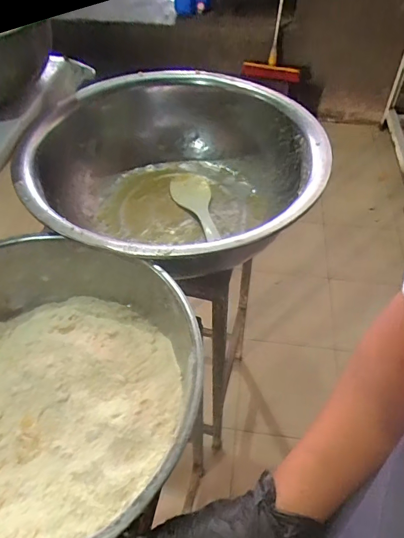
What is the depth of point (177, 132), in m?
0.500
